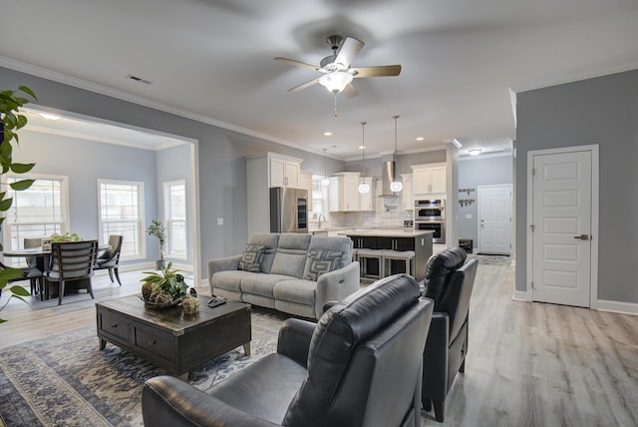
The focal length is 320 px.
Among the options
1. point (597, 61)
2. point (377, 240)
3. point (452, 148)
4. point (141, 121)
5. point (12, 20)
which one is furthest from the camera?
point (452, 148)

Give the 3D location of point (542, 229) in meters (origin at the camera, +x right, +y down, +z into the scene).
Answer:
(2.93, 0.22, 4.15)

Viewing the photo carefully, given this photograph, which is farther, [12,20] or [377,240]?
[377,240]

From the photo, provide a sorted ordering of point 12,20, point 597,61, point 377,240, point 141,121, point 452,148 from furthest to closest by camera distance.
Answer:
point 452,148 → point 377,240 → point 141,121 → point 597,61 → point 12,20

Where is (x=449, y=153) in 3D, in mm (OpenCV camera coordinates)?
(2923, -1355, 7137)

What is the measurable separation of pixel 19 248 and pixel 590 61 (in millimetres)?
8886

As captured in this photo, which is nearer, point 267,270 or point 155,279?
point 155,279

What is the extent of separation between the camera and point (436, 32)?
2889 millimetres

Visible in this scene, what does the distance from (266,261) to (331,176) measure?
4.83 m

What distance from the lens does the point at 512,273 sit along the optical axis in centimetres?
620

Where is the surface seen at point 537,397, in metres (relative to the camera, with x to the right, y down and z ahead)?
(1.49, 1.25, 2.16)

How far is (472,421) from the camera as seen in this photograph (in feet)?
6.33

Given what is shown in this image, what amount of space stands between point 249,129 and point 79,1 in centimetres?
369

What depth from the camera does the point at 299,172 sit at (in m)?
6.90

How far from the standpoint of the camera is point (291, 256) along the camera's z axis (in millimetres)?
4160

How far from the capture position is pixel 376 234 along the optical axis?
5574mm

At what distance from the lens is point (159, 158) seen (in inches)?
294

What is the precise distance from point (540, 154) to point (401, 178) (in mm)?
4224

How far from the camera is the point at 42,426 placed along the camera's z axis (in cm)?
191

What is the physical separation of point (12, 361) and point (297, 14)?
379cm

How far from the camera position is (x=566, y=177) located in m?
4.00

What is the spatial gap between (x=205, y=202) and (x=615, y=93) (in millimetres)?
5766

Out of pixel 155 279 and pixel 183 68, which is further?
pixel 183 68
